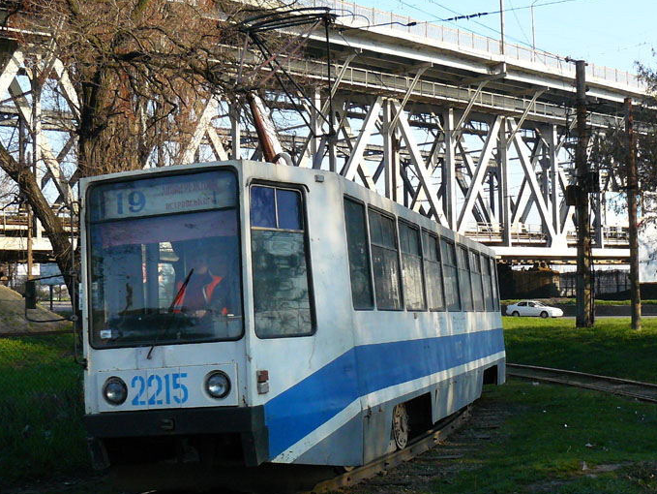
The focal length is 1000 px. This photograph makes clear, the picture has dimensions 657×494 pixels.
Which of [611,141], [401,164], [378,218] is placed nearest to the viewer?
[378,218]

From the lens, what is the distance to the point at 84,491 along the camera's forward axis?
10.0m

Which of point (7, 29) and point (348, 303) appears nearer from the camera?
point (348, 303)

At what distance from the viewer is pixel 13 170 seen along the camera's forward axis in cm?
1474

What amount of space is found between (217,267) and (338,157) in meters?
58.1

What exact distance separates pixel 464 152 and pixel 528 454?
57779 millimetres

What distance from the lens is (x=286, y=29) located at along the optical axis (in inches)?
987

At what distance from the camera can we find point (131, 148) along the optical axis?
18.2 m

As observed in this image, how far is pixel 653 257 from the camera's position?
3015 cm

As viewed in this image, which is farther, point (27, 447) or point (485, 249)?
point (485, 249)

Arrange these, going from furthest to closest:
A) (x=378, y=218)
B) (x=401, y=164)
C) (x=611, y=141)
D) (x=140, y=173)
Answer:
(x=401, y=164), (x=611, y=141), (x=378, y=218), (x=140, y=173)

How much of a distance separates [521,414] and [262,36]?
25.7 feet

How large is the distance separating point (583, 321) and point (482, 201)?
122 ft

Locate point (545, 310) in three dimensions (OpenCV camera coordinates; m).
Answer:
(11.59, 3.39, 53.42)

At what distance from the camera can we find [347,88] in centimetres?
5119

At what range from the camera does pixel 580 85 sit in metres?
31.3

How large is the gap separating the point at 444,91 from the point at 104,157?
4165 cm

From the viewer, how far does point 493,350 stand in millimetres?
18775

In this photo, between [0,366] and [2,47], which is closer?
[0,366]

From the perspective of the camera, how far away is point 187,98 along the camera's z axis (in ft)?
62.2

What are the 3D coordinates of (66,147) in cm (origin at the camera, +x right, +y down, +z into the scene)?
(-572, -216, 2171)

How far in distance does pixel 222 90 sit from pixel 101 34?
251 centimetres

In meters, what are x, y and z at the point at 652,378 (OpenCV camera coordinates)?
(7.60, 3.07, 23.44)
